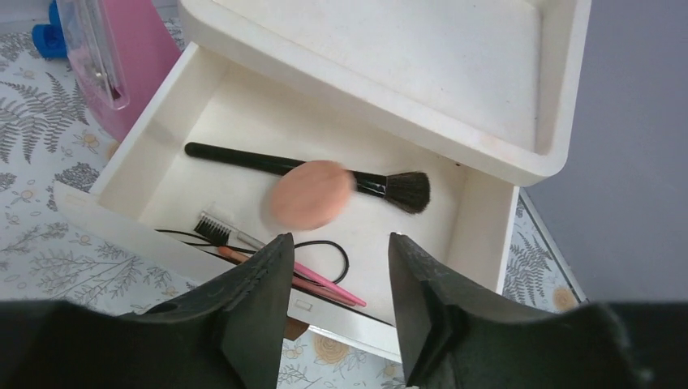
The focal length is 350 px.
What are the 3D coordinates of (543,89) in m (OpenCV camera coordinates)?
(0.154, -0.085, 0.269)

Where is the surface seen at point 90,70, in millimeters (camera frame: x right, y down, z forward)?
(-251, -125, 339)

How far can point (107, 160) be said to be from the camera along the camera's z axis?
1.260ft

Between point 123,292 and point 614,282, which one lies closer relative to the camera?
point 123,292

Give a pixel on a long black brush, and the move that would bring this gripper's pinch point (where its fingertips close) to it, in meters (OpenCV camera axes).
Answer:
(243, 160), offset (-0.072, -0.046, 0.105)

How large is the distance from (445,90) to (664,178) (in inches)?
16.13

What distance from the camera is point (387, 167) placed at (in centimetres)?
29.2

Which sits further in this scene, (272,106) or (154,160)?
(272,106)

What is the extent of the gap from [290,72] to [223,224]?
11.3cm

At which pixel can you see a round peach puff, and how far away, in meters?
(311,194), 0.246 meters

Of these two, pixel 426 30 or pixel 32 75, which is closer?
pixel 426 30

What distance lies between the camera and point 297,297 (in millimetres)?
186

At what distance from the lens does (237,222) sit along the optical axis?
249mm

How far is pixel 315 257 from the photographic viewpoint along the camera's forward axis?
0.26 m

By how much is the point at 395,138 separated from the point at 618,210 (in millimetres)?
424

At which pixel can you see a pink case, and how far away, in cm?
[122,57], 30.0 cm

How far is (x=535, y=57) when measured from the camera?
0.28m

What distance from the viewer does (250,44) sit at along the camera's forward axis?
0.646 ft

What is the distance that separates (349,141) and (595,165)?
1.422ft

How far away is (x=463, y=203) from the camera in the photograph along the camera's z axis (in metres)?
0.30

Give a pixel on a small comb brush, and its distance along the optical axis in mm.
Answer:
(212, 228), 241 mm
